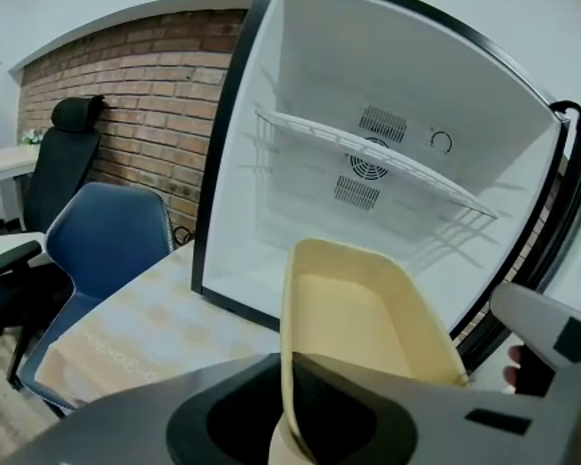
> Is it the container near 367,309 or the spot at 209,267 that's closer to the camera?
container near 367,309
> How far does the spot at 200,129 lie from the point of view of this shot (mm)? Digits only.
641
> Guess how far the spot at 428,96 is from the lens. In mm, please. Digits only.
291
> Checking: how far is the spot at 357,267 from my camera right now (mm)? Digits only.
185
